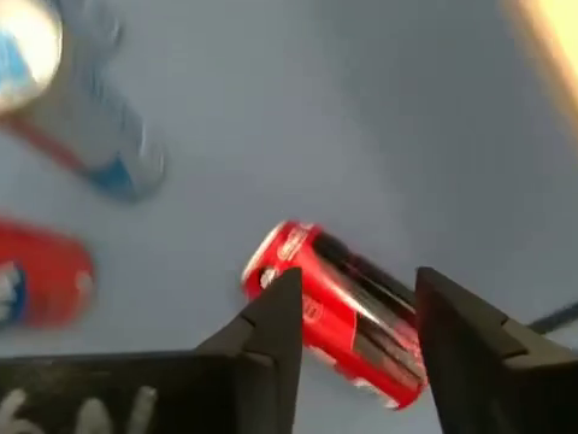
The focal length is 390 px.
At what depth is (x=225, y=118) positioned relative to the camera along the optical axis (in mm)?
295

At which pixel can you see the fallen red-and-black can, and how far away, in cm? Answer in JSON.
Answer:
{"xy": [340, 315], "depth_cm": 17.4}

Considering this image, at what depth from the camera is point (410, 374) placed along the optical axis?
0.560 ft

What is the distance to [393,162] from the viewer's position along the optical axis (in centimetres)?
28.3

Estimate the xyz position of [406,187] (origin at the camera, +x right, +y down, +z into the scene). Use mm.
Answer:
(87, -22, 279)

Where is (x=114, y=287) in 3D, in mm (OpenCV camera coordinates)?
(-113, 46, 264)

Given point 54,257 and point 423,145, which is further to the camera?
point 423,145

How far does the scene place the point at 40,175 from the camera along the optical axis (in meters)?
0.28

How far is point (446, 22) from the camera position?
1.033 ft

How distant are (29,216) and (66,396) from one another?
285mm

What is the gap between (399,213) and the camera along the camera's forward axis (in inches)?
10.84

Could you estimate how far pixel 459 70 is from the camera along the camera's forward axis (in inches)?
12.03

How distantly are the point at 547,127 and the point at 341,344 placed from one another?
255mm

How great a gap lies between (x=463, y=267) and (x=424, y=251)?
0.099 feet

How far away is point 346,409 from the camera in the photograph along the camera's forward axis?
0.22 metres

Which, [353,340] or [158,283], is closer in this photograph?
[353,340]

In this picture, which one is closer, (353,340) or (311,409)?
(353,340)

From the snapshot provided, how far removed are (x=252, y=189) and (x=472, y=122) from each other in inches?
7.07
